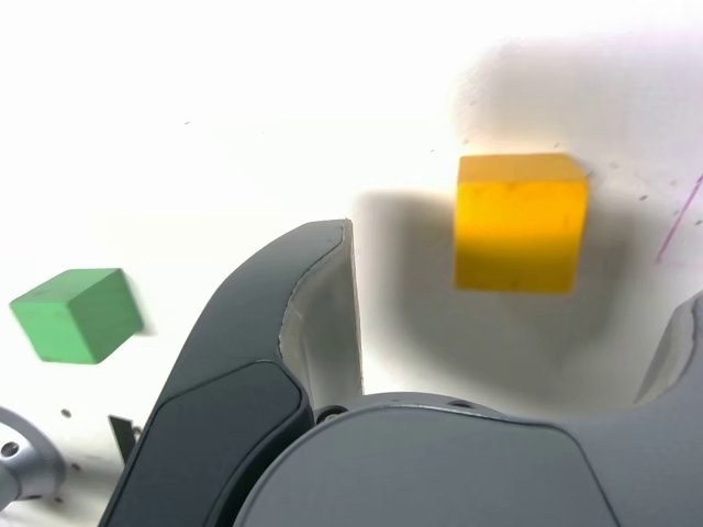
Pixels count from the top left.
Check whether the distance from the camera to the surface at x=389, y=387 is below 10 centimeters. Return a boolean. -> False
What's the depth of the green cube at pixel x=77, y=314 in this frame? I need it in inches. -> 9
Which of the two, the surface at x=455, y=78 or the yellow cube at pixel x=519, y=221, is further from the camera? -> surface at x=455, y=78
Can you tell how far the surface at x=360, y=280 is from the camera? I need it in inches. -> 8
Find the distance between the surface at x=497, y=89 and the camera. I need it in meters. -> 0.16
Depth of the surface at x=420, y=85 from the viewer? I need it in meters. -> 0.17
